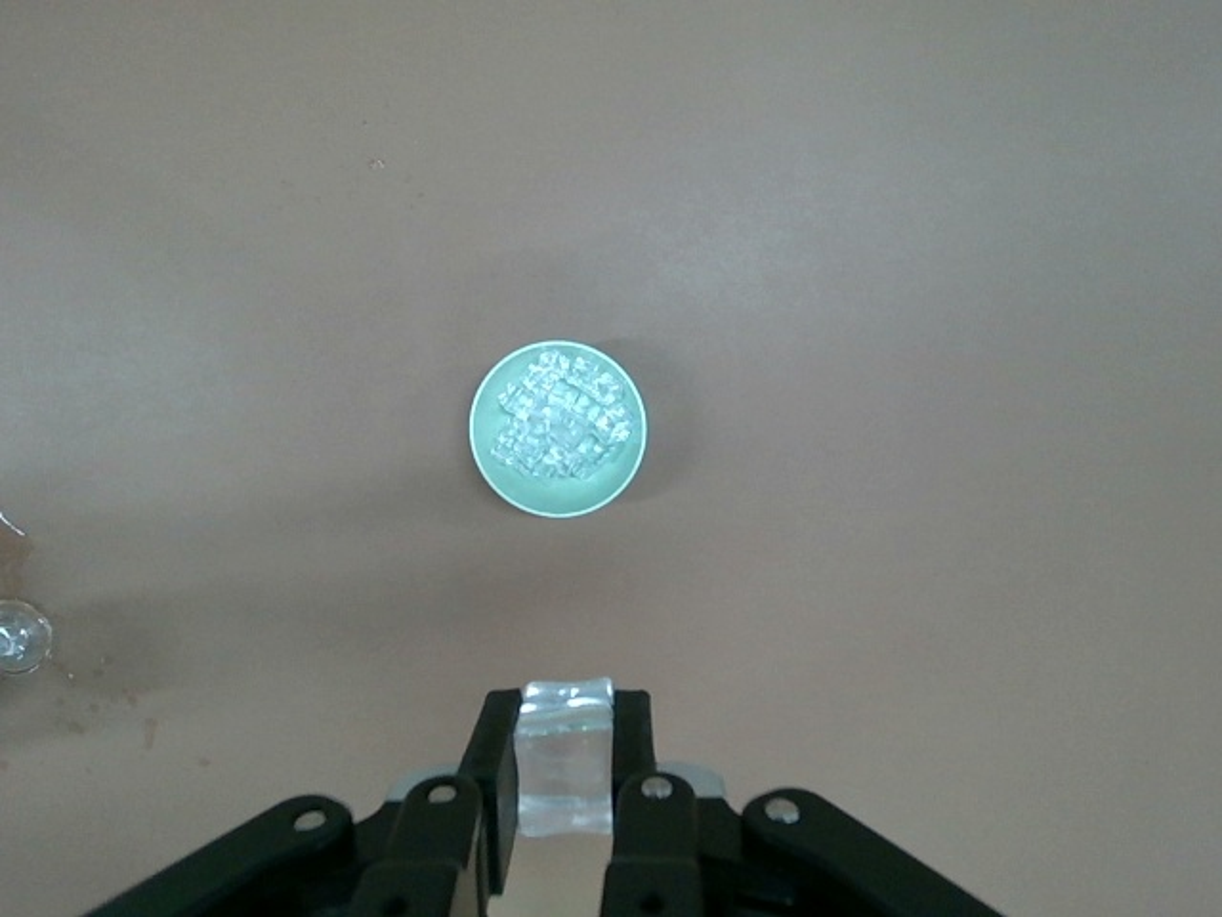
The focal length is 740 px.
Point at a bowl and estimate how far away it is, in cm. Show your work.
Position in the image: (560, 430)
Opposite edges: (468, 428), (646, 428)
Size in pixels = 646 − 468 = 178 px
True size ≈ 13.7 cm
Distance = focal length × true size / size in pixels = 740 × 13.7 / 178 = 57.0 cm
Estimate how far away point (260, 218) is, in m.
0.592
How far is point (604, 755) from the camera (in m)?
0.142
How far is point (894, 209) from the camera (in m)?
0.580
